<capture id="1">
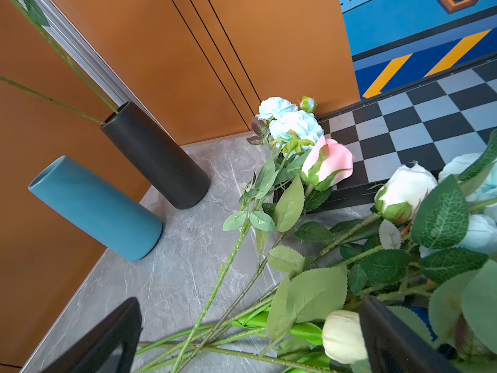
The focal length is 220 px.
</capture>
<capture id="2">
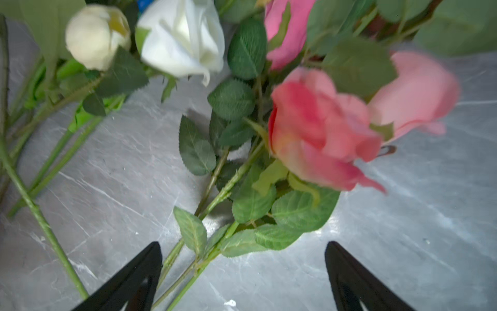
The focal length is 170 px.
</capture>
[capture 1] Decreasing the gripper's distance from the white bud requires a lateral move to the right.
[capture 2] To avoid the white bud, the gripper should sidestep right.
